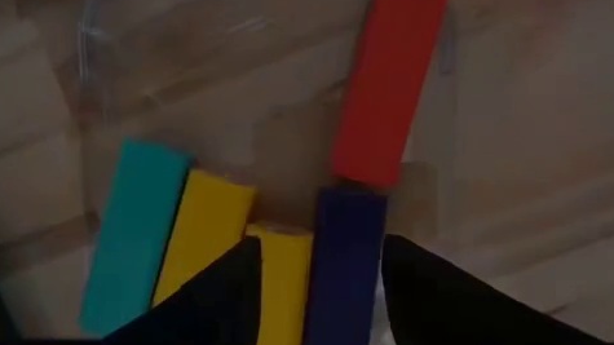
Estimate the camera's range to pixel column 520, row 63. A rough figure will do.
16 cm
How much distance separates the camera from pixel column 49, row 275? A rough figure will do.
17 cm
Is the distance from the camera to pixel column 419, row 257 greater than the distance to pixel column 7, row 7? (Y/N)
N
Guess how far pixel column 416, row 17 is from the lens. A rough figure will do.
14 cm
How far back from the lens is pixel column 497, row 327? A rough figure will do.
6 cm
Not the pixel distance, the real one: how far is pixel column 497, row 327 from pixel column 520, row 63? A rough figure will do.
13 cm
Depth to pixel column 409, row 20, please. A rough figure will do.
14 cm
